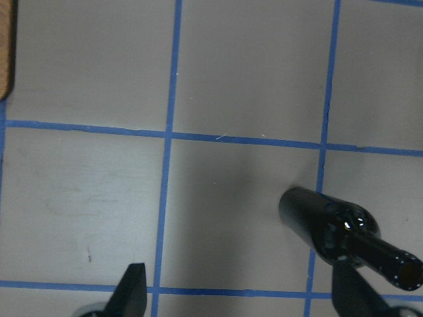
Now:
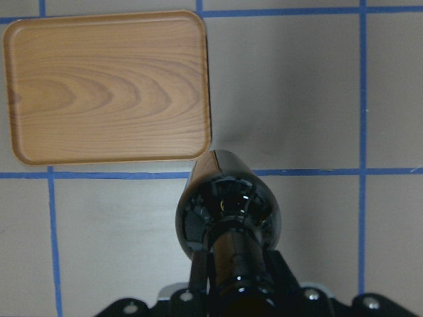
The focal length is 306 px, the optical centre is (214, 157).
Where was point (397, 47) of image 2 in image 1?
[211, 15]
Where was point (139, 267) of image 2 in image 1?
out of view
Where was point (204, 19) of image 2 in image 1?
out of view
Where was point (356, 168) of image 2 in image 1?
[162, 131]
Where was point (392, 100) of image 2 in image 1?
[203, 67]
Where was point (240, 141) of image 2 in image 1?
[44, 90]
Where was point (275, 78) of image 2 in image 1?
[86, 30]
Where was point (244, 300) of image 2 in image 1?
moved
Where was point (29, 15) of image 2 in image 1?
out of view
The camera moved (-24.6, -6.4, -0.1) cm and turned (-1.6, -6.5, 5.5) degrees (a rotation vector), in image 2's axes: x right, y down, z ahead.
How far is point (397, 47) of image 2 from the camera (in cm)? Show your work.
In image 1: (211, 15)
Lens distortion: small
Corrected for the turn = (211, 15) rotated by (1.6, 6.5, -5.5) degrees = (232, 3)
Parallax in x = 232 - 397 = -165 px
Pixels from centre = 232 - 214 = 18 px
Depth = (focal length * move right - pixels from centre * move ahead) / parallax = (306 * (-24.6) - 18 * (-0.1)) / (-165) = (-7527.6 - (-1.8)) / (-165) = -7525.8 / (-165) = 45.6 cm
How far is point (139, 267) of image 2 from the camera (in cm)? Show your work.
In image 1: out of view, so can't triangulate
Depth by eye: about 48.8 cm
